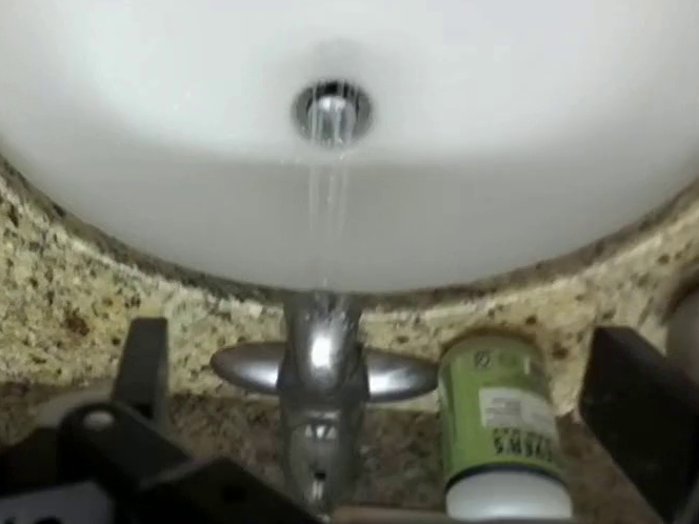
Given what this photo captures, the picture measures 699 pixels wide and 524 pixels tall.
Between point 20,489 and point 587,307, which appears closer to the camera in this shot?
point 20,489

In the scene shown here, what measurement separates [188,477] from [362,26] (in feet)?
1.023

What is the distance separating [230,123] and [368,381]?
0.690ft

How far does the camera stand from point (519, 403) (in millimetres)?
464

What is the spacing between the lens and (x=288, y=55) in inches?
15.11

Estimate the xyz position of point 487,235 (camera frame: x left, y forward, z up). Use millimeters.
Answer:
(-79, 467, 16)

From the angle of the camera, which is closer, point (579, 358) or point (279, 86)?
point (279, 86)

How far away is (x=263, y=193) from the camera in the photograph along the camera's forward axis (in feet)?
1.481

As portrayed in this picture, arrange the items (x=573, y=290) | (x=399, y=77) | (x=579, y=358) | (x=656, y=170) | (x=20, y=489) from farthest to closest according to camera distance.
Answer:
(x=579, y=358), (x=573, y=290), (x=656, y=170), (x=399, y=77), (x=20, y=489)

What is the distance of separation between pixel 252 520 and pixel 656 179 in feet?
1.279

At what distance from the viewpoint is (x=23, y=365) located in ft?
1.866

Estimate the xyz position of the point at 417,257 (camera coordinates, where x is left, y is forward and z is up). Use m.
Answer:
(-0.040, 0.483, 0.003)

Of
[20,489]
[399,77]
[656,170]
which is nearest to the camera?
[20,489]

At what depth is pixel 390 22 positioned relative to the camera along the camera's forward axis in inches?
14.53

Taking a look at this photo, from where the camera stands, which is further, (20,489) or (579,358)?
(579,358)

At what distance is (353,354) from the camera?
1.417 ft

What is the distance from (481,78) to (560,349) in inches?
8.10

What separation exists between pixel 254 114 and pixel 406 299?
0.162m

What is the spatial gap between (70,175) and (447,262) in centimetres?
23.6

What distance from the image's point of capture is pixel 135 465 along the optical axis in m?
0.101

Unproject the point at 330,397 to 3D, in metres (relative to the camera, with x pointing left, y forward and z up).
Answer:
(0.013, 0.477, -0.083)

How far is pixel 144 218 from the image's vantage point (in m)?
0.472

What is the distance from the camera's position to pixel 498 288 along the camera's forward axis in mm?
488
